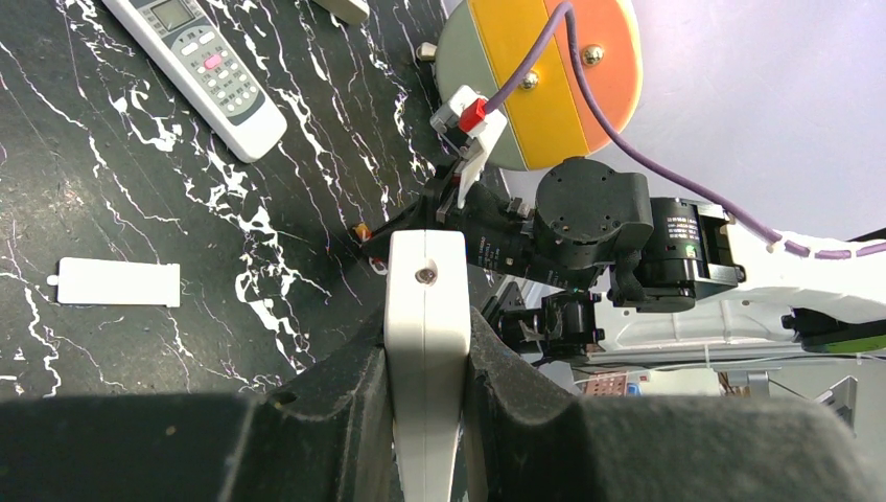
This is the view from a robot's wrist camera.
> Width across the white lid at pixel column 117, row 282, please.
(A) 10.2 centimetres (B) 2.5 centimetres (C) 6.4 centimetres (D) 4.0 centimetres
B
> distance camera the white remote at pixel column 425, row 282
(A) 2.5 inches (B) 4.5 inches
B
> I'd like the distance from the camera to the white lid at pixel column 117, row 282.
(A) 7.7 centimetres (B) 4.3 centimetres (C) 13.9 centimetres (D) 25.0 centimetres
D
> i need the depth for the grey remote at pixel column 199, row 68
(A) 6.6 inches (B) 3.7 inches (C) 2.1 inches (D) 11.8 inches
D
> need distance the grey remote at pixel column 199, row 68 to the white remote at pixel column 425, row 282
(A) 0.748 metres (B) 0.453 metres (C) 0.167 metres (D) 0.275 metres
D
